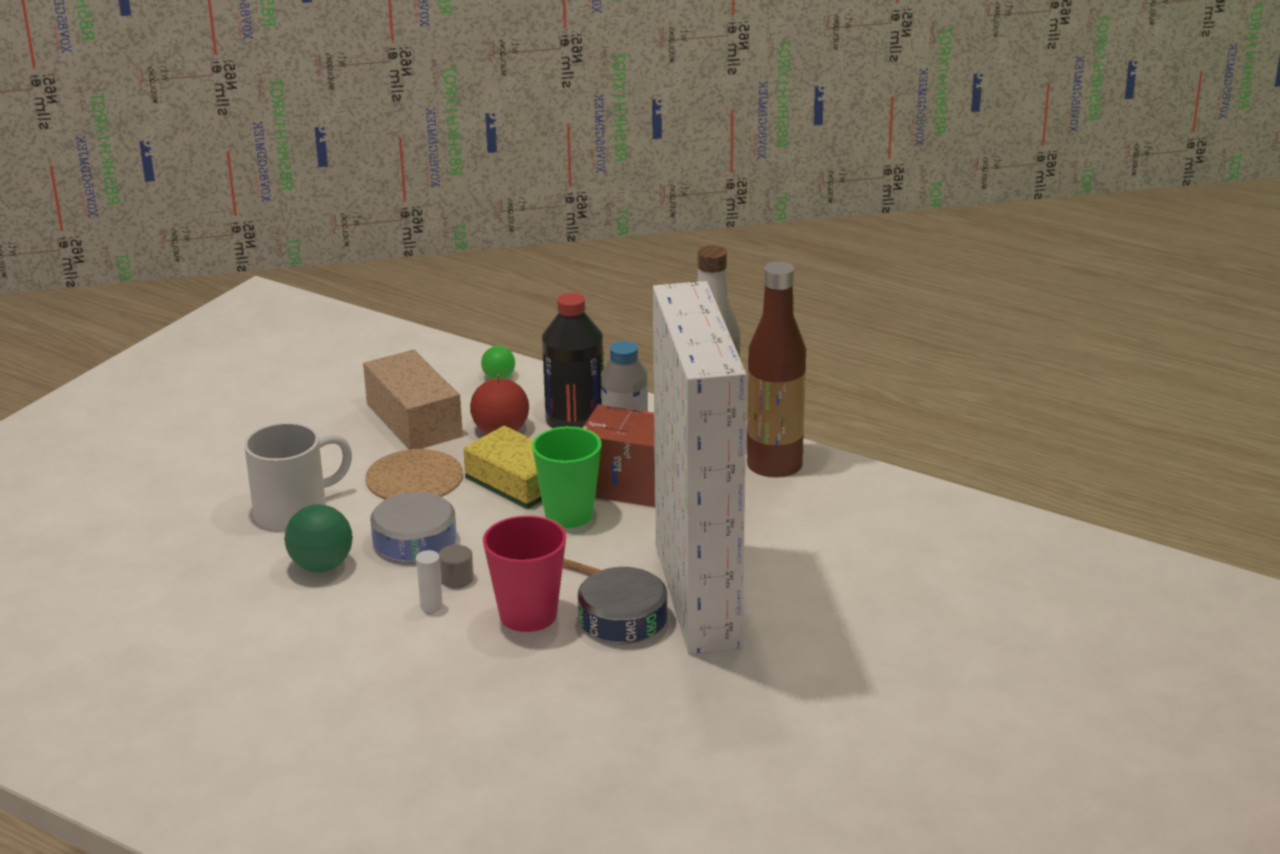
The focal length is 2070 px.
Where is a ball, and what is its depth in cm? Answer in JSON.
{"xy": [318, 538], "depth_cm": 200.1}
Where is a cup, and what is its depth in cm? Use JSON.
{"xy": [526, 570], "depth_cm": 190.3}
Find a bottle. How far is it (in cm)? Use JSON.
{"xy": [776, 381], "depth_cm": 212.4}
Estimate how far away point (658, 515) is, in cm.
203.1
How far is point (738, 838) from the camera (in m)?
1.700
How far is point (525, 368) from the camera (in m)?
2.397
